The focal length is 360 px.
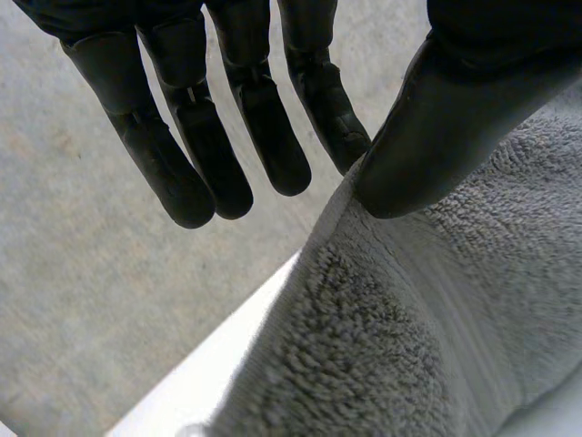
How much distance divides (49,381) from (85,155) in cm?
35.9

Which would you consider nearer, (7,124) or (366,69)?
(7,124)

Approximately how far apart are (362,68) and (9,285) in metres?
0.794

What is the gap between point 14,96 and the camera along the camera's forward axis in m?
0.552

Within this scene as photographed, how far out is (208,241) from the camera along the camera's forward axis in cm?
65.2

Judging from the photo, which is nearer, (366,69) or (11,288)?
(11,288)

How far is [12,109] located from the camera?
550 mm

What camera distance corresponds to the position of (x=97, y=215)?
58.4cm

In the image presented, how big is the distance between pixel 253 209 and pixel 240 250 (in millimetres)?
83

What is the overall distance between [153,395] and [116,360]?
8.3cm

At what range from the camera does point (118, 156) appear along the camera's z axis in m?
0.604

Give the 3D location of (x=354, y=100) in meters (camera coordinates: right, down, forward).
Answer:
(0.141, -0.273, 0.806)

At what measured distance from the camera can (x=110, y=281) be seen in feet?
1.917

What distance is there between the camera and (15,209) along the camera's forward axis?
0.541 meters

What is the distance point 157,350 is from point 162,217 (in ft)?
0.751

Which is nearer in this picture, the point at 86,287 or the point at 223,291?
the point at 86,287

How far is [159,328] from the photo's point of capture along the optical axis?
1.996 feet

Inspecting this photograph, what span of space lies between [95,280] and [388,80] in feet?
2.468

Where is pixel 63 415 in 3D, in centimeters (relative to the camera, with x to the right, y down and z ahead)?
(-35.2, 29.9, 54.5)

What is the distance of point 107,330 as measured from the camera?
1.894 feet

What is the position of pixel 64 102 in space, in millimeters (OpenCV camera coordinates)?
(-372, -195, 578)
